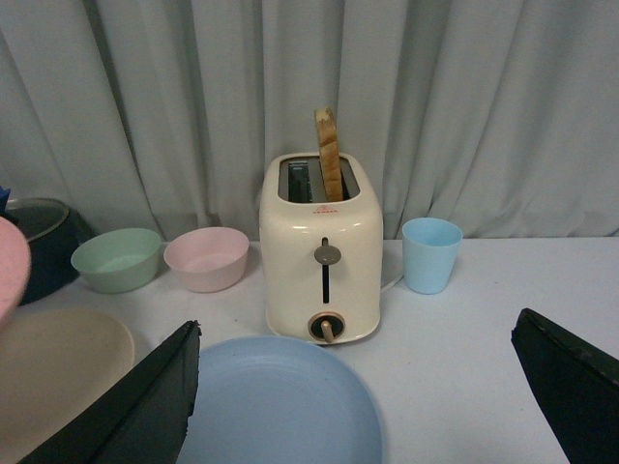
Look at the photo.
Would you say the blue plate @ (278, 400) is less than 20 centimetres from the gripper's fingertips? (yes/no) No.
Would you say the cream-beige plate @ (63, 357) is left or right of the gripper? left
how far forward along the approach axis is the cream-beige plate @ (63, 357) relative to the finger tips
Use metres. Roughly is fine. 0.22
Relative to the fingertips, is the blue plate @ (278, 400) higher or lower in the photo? Lower.
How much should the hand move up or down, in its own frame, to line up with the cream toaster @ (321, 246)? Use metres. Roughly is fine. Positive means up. -0.12
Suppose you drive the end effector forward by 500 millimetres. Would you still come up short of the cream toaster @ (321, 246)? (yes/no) No.
